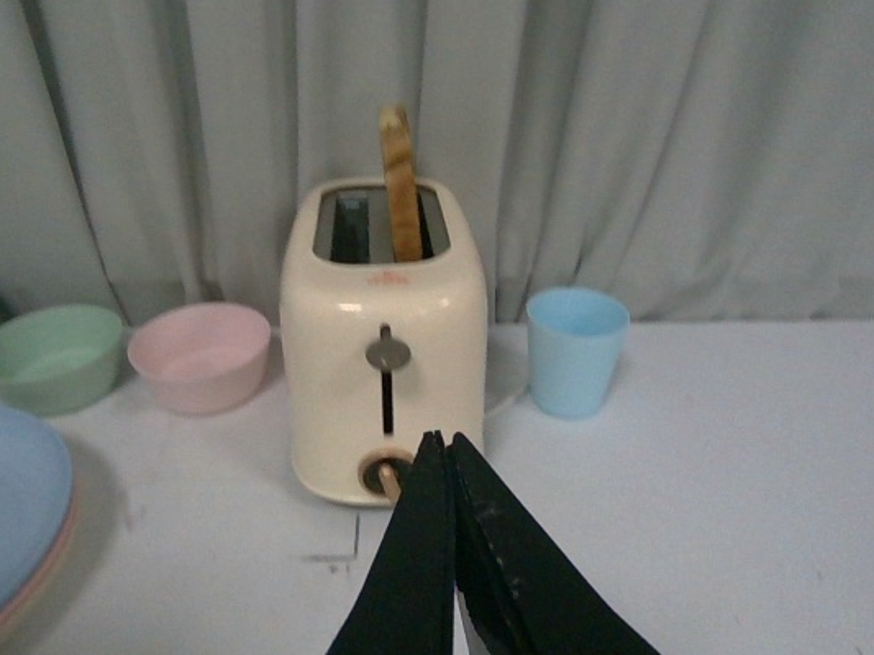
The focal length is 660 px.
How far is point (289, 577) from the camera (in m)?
0.39
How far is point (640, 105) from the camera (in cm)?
49.3
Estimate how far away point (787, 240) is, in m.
0.57
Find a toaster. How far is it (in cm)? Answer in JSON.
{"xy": [384, 338], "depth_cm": 34.9}
